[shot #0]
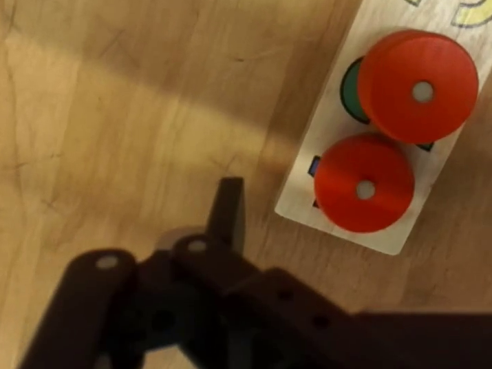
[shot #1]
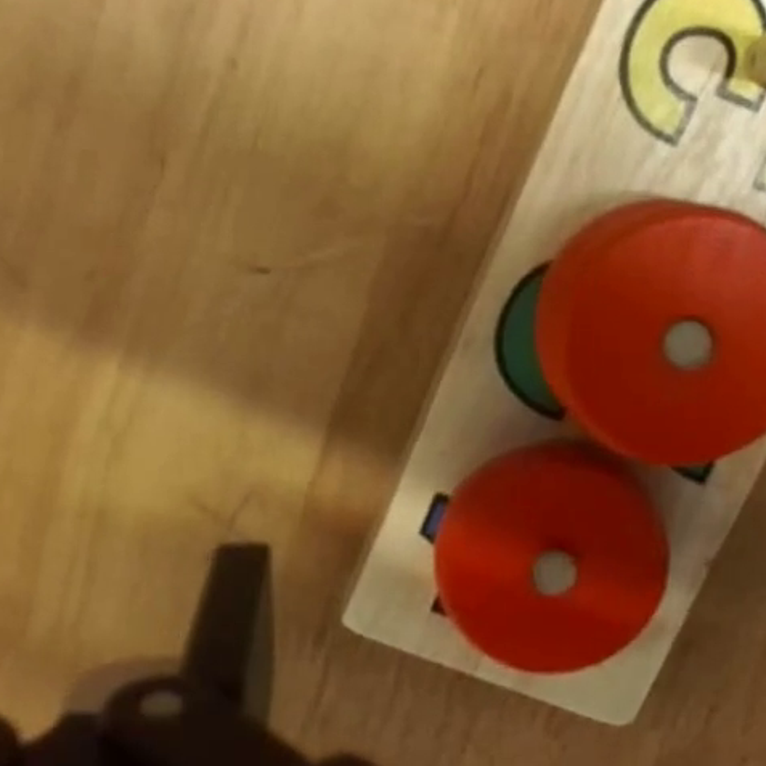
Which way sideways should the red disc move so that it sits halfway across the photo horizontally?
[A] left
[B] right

[A] left

